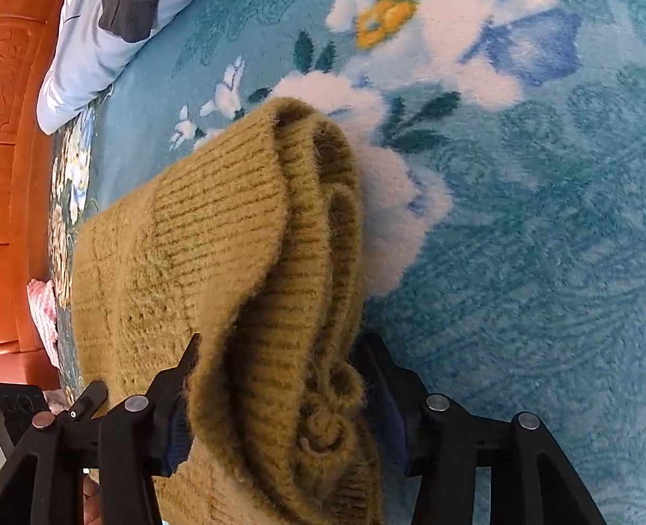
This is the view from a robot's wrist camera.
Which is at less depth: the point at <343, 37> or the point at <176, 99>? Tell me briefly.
The point at <343, 37> is the nearer one.

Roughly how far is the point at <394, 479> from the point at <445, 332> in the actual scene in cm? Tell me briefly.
Roughly 7 centimeters.

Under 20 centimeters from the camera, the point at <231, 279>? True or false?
true

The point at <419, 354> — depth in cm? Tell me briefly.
11 centimeters.

